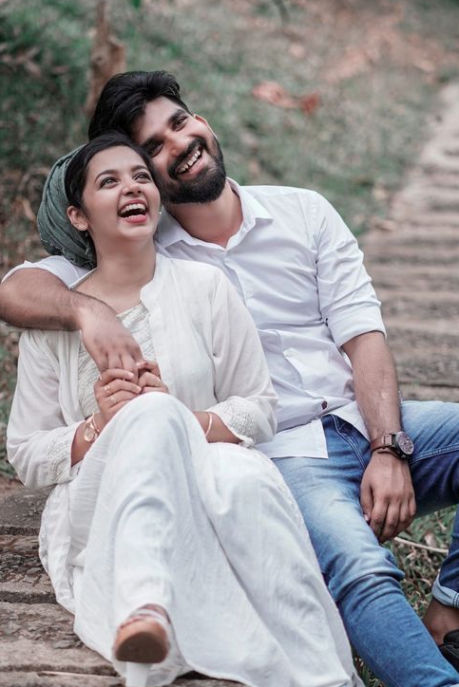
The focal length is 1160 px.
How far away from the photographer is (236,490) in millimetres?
2401

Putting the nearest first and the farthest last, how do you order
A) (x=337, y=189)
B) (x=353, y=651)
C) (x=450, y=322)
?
(x=353, y=651) → (x=450, y=322) → (x=337, y=189)

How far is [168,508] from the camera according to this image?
7.58ft

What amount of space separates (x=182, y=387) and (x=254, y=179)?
312cm

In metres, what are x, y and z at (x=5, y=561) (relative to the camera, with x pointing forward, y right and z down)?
(2.96, -0.57, 0.56)

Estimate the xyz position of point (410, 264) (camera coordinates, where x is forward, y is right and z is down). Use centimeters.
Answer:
(537, 84, -37)

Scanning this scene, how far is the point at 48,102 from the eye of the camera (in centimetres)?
528

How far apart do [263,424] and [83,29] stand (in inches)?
156

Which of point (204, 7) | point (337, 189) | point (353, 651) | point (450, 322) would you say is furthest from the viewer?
point (204, 7)

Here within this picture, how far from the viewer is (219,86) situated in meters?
6.37

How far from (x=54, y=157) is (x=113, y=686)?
3.16 m

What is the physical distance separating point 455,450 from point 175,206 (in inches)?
37.7

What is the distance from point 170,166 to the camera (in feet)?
9.60

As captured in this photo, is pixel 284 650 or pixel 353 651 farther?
pixel 353 651

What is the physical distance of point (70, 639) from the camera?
250 centimetres

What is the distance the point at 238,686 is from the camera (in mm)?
2317

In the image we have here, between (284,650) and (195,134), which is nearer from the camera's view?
(284,650)

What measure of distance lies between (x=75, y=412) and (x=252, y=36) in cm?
523

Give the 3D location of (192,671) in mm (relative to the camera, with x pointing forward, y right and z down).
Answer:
(2374, -76, 676)

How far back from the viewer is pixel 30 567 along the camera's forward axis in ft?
9.52

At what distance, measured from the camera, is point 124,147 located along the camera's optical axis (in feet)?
9.09

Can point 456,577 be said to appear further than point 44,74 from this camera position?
No

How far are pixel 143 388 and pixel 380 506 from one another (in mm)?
636
